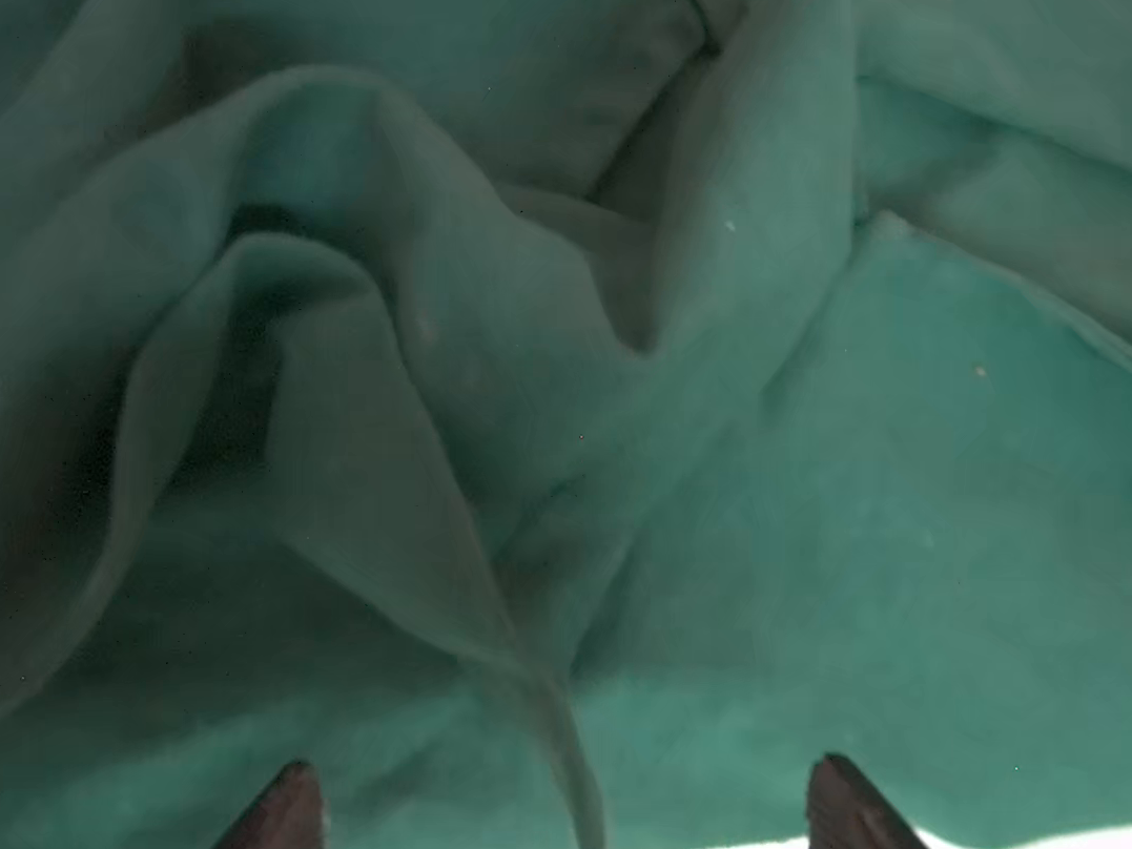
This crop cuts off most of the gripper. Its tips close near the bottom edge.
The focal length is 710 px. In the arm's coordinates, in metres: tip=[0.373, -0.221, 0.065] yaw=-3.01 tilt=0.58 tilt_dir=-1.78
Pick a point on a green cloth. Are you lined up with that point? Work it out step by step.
Green cloth: pixel (686, 464)
Spot straight below the gripper: (497, 703)
Offset right in the image ≈ 0.036 m
Offset up in the image ≈ 0.044 m
Image right, in the arm's axes = (cos(yaw), sin(yaw)) = (cos(-3.01), sin(-3.01)) = (-0.991, -0.131)
Image up, in the arm's axes = (-sin(yaw), cos(yaw)) = (0.131, -0.991)
Move = offset right * image right + offset up * image up = 0.036 * (-0.991, -0.131) + 0.044 * (0.131, -0.991) = (-0.030, -0.048) m
Target = tip + move = (0.373, -0.221) + (-0.030, -0.048) = (0.343, -0.269) m
Distance to move = sqrt((-0.030)^2 + (-0.048)^2) = 0.057 m
Lined up (within 0.02 m)? 0.057 >= 0.02, so no
